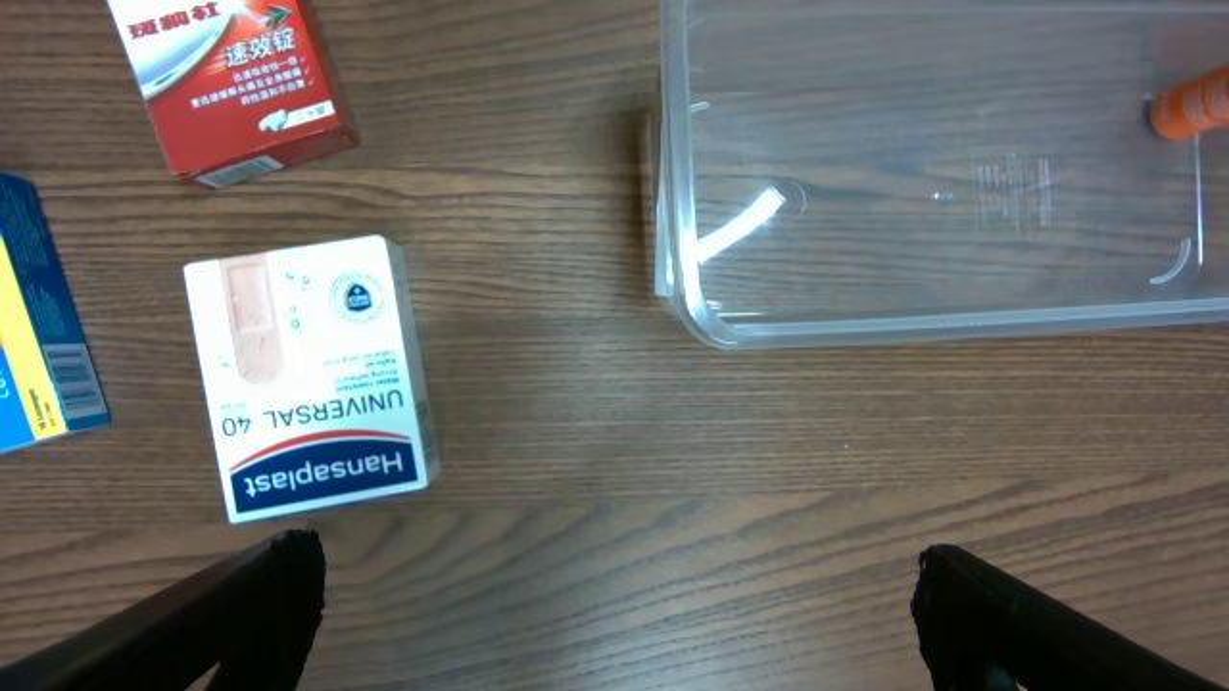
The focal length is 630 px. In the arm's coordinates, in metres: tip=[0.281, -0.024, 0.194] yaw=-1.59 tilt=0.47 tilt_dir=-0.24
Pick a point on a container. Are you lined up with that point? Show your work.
Container: at (928, 190)
Where the gripper would land: (566, 418)
Offset right in the image ~ 0.182 m
Offset up in the image ~ 0.116 m
Image right, in the arm's axes = (cos(yaw), sin(yaw)) = (cos(-1.59), sin(-1.59)) = (-0.019, -1.000)
Image up, in the arm's axes = (-sin(yaw), cos(yaw)) = (1.000, -0.019)
Move = offset right * image right + offset up * image up = 0.182 * (-0.019, -1.000) + 0.116 * (1.000, -0.019) = (0.113, -0.184) m
Target = tip + move = (0.281, -0.024) + (0.113, -0.184) = (0.394, -0.208) m
Length of the move = sqrt(0.113**2 + (-0.184)**2) = 0.216 m
Lined up (within 0.02 m)? 0.216 >= 0.02, so no
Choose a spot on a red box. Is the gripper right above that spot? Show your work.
Red box: at (227, 56)
Where the gripper would land: (566, 418)
Offset right in the image ~ -0.142 m
Offset up in the image ~ 0.151 m
Image right, in the arm's axes = (cos(yaw), sin(yaw)) = (cos(-1.59), sin(-1.59)) = (-0.019, -1.000)
Image up, in the arm's axes = (-sin(yaw), cos(yaw)) = (1.000, -0.019)
Move = offset right * image right + offset up * image up = -0.142 * (-0.019, -1.000) + 0.151 * (1.000, -0.019) = (0.154, 0.139) m
Target = tip + move = (0.281, -0.024) + (0.154, 0.139) = (0.435, 0.115) m
Length of the move = sqrt(0.154**2 + 0.139**2) = 0.207 m
Lined up (within 0.02 m)? 0.207 >= 0.02, so no
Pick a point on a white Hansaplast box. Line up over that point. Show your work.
White Hansaplast box: at (313, 377)
Where the gripper would land: (566, 418)
Offset right in the image ~ -0.104 m
Offset up in the image ~ 0.020 m
Image right, in the arm's axes = (cos(yaw), sin(yaw)) = (cos(-1.59), sin(-1.59)) = (-0.019, -1.000)
Image up, in the arm's axes = (-sin(yaw), cos(yaw)) = (1.000, -0.019)
Move = offset right * image right + offset up * image up = -0.104 * (-0.019, -1.000) + 0.020 * (1.000, -0.019) = (0.022, 0.104) m
Target = tip + move = (0.281, -0.024) + (0.022, 0.104) = (0.303, 0.080) m
Length of the move = sqrt(0.022**2 + 0.104**2) = 0.106 m
Already lined up (within 0.02 m)? 0.106 >= 0.02, so no
